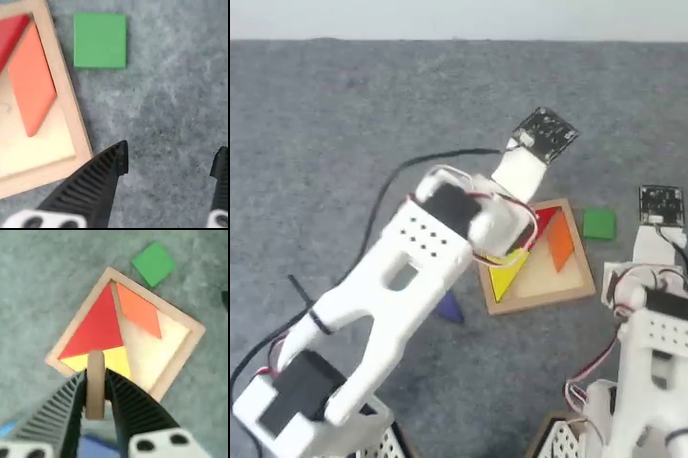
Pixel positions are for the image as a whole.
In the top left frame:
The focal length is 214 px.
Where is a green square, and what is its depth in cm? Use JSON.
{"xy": [100, 41], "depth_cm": 14.7}
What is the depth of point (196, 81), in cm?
16.0
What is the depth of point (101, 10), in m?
0.16
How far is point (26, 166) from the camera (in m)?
0.15
